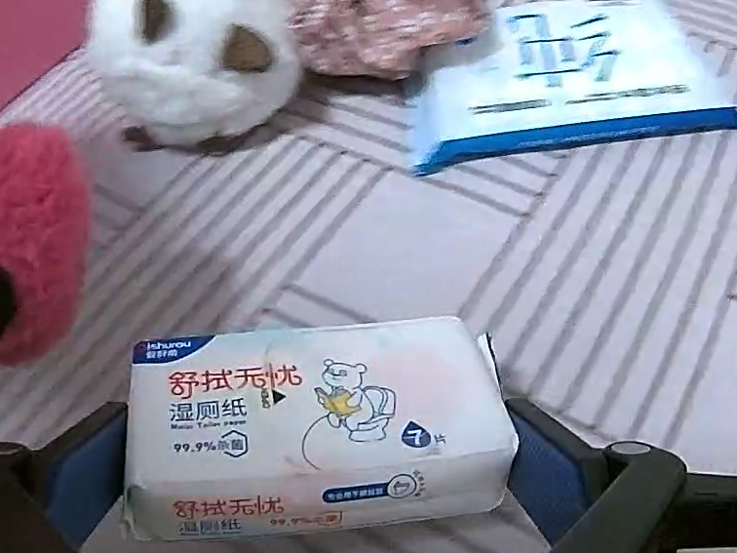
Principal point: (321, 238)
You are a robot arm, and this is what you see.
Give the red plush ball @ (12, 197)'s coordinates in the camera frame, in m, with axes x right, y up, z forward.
[-0.067, 0.012, 0.152]

